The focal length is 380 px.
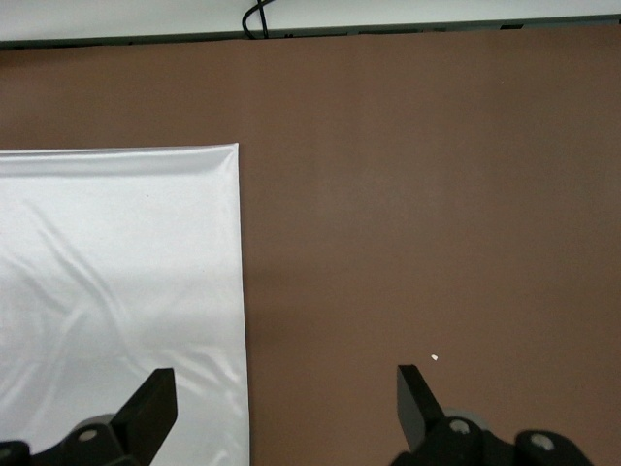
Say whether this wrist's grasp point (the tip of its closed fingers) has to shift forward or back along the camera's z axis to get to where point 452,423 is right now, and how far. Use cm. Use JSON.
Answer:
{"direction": "back", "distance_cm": 5.8}

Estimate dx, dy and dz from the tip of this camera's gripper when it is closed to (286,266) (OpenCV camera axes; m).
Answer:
(-0.030, -0.009, 0.431)

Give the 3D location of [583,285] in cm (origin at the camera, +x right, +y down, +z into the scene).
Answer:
(43.5, 8.3, 59.7)

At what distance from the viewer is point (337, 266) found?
0.596 meters

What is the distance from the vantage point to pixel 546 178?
0.596 m

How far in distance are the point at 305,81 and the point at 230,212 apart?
0.783 ft

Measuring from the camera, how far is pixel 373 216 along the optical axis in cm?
59.5

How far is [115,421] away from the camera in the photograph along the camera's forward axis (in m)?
0.114

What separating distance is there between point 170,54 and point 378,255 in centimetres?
45.9

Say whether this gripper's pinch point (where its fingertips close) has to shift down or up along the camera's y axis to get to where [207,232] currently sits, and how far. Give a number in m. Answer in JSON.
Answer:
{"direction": "up", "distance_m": 0.063}

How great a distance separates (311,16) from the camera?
22.95 inches

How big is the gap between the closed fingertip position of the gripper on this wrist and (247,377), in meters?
0.472

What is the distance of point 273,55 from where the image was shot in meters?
0.592

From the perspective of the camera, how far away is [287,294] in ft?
1.954

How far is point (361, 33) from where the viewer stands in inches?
23.47

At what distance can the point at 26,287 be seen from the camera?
59.1 centimetres

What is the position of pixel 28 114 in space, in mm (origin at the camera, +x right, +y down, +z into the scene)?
(-451, -191, 590)

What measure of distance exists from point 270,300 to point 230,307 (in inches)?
2.52

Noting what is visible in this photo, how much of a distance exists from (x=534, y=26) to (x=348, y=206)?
0.413 m

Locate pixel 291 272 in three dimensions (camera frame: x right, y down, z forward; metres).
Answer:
(-0.033, 0.060, 0.595)

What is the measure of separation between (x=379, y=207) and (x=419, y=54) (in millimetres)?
251

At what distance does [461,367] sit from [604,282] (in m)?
0.269
